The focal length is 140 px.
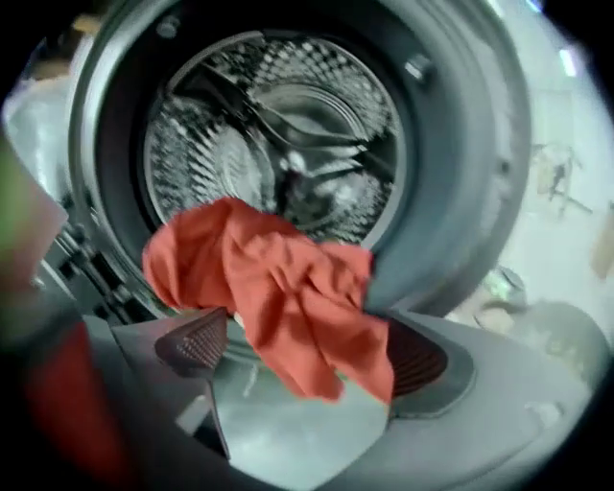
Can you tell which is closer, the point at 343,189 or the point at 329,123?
the point at 329,123

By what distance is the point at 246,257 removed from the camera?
0.14 metres

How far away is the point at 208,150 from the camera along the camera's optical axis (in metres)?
0.35

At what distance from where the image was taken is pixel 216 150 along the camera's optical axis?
379mm

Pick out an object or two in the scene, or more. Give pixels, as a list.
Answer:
- cloth [288, 284]

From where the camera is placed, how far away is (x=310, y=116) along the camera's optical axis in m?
0.35

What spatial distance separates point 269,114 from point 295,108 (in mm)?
83

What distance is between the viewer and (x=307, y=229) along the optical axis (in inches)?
21.77

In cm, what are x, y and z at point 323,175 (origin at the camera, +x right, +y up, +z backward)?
(5.3, 21.6, -44.6)

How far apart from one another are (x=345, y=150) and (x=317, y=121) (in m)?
0.12

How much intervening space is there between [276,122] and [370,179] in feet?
1.12

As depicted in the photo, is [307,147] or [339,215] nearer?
[307,147]

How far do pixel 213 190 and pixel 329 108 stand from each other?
436 mm

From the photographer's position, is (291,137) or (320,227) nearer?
(291,137)

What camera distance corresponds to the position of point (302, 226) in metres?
0.55

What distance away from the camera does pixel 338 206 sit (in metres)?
0.50

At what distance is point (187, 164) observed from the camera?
0.952 feet

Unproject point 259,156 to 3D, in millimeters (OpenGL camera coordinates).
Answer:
(-153, 270, -413)
